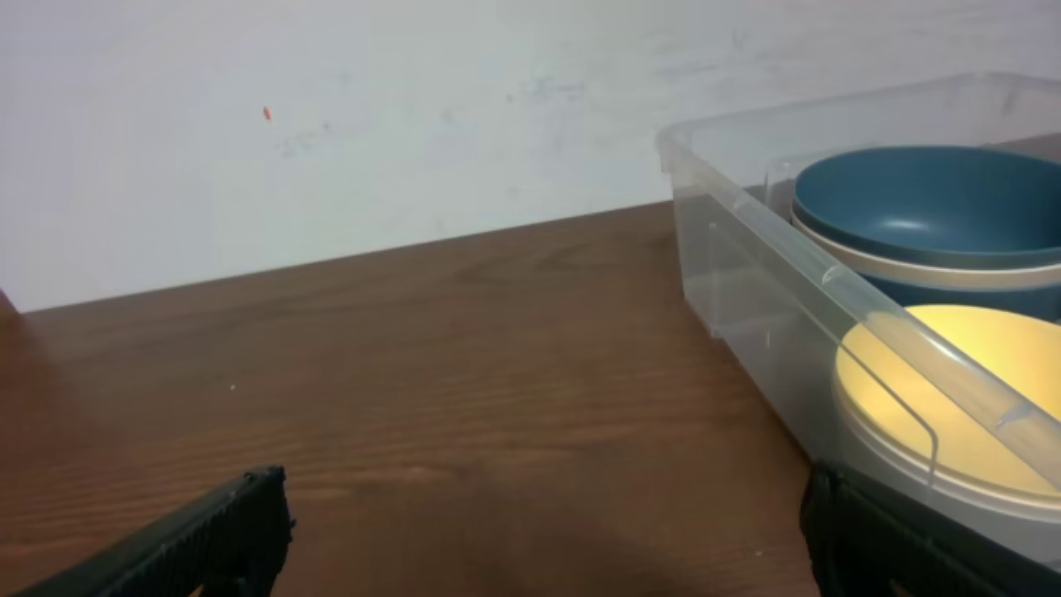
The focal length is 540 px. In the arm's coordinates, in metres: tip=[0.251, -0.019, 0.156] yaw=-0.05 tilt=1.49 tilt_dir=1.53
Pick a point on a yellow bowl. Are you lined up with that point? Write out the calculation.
Yellow bowl: pixel (1012, 340)
Spot straight below the gripper: below the picture
Gap right in the picture: about 0.222 m
Gap up in the picture: about 0.148 m
Picture right, in the arm's axes = (cos(yaw), sin(yaw)) = (cos(-0.05), sin(-0.05)) = (0.999, -0.050)
Picture up, in the arm's axes = (-sin(yaw), cos(yaw)) = (0.050, 0.999)
Move = gap right * picture right + gap up * picture up = 0.222 * (0.999, -0.050) + 0.148 * (0.050, 0.999) = (0.229, 0.137) m
New position = tip + move = (0.251, -0.019) + (0.229, 0.137) = (0.480, 0.118) m
Length of the move = sqrt(0.229^2 + 0.137^2) = 0.267 m
Lined up (within 0.02 m)? 0.267 >= 0.02, so no
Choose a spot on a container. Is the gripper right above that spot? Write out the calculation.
Container: pixel (780, 299)
Spot straight below the gripper: below the picture
Gap right in the picture: about 0.115 m
Gap up in the picture: about 0.165 m
Picture right, in the arm's axes = (cos(yaw), sin(yaw)) = (cos(-0.05), sin(-0.05)) = (0.999, -0.050)
Picture up, in the arm's axes = (-sin(yaw), cos(yaw)) = (0.050, 0.999)
Move = gap right * picture right + gap up * picture up = 0.115 * (0.999, -0.050) + 0.165 * (0.050, 0.999) = (0.123, 0.159) m
New position = tip + move = (0.251, -0.019) + (0.123, 0.159) = (0.374, 0.140) m
Length of the move = sqrt(0.123^2 + 0.159^2) = 0.201 m
Lined up (within 0.02 m)? 0.201 >= 0.02, so no
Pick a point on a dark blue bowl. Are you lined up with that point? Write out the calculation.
Dark blue bowl: pixel (934, 206)
Spot straight below the gripper: below the picture
Gap right in the picture: about 0.285 m
Gap up in the picture: about 0.310 m
Picture right, in the arm's axes = (cos(yaw), sin(yaw)) = (cos(-0.05), sin(-0.05)) = (0.999, -0.050)
Picture up, in the arm's axes = (-sin(yaw), cos(yaw)) = (0.050, 0.999)
Move = gap right * picture right + gap up * picture up = 0.285 * (0.999, -0.050) + 0.310 * (0.050, 0.999) = (0.300, 0.295) m
New position = tip + move = (0.251, -0.019) + (0.300, 0.295) = (0.551, 0.276) m
Length of the move = sqrt(0.300^2 + 0.295^2) = 0.421 m
Lined up (within 0.02 m)? 0.421 >= 0.02, so no
